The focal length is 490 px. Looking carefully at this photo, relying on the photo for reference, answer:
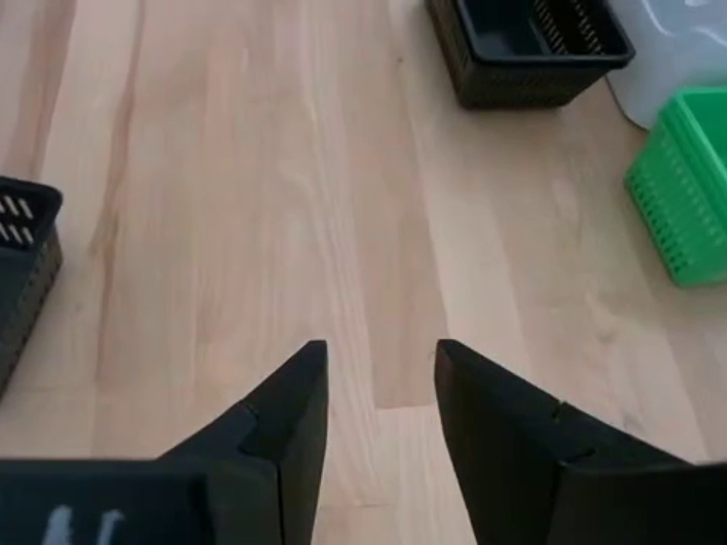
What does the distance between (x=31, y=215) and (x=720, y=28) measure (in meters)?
0.40

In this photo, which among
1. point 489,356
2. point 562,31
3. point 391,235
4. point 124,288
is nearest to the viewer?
point 124,288

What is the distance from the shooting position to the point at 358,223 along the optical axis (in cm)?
29.6

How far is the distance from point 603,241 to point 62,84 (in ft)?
1.18

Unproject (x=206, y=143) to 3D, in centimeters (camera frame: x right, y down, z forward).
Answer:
(-9.7, -8.0, 30.0)

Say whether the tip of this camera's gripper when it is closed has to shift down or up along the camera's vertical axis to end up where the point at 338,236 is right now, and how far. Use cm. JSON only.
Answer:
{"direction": "up", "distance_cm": 4.0}

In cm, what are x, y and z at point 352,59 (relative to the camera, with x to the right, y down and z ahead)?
(-0.9, -15.2, 35.4)

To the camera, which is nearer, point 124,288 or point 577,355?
point 124,288

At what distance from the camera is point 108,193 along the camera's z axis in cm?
27.2

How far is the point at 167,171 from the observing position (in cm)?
28.5

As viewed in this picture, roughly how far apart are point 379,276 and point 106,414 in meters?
0.16

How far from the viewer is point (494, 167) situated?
13.23 inches

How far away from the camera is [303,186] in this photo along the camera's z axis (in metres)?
0.30

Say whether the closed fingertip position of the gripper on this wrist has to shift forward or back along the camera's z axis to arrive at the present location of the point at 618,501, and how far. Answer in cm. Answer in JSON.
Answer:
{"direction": "back", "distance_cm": 5.9}

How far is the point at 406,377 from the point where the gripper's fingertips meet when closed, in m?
0.16

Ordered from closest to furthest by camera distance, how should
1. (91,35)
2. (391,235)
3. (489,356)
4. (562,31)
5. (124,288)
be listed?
1. (124,288)
2. (489,356)
3. (391,235)
4. (91,35)
5. (562,31)

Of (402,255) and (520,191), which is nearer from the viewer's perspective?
(402,255)

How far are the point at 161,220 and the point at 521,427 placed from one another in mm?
250

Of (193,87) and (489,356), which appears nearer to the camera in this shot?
(489,356)

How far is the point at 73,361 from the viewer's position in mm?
230

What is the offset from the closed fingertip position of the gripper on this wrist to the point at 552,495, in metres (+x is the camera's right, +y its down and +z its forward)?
(0.020, 0.008, -0.048)

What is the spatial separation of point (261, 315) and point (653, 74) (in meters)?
0.31

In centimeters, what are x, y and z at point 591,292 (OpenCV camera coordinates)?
(13.8, 1.2, 30.7)

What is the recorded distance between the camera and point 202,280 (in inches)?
10.28

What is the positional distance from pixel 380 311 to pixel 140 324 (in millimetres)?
127

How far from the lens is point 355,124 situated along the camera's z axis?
328mm

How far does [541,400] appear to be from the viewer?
77 millimetres
